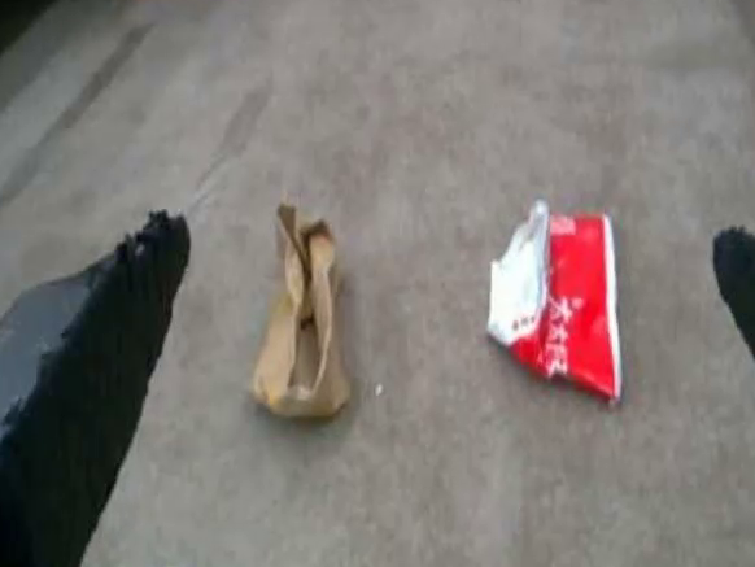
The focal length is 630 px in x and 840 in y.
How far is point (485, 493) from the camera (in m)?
0.454
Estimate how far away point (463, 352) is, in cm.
53.8
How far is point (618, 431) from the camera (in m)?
0.461
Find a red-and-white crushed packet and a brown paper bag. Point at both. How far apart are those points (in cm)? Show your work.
Red-and-white crushed packet: pixel (551, 283), depth ≈ 53.8 cm
Brown paper bag: pixel (297, 380), depth ≈ 50.1 cm
Gap in the image plane ≈ 21.8 cm
Depth gap = 53.8 − 50.1 = 3.7 cm
Total distance = √(gap in the image plane² + depth gap²) = √(21.8² + 3.7²) = 22.1 cm
